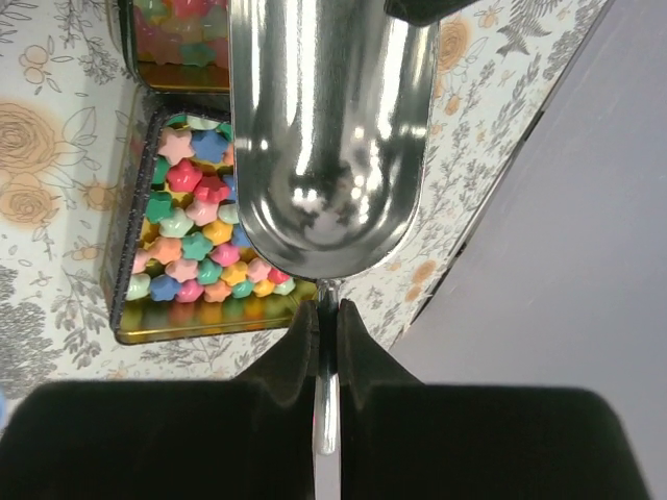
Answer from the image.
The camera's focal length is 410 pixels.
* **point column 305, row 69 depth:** 12 cm
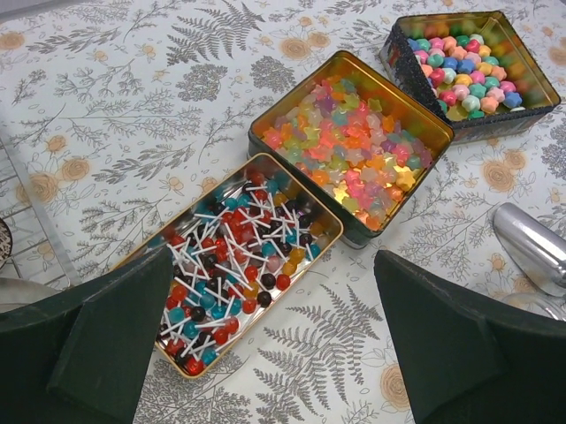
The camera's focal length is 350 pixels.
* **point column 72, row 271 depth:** 33 cm
